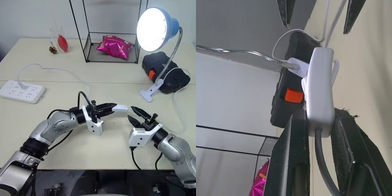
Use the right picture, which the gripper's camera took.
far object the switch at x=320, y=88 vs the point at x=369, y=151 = The switch at x=320, y=88
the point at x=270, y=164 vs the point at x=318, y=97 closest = The point at x=270, y=164
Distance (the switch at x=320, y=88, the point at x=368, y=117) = 0.10 m
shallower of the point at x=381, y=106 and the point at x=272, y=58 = The point at x=381, y=106
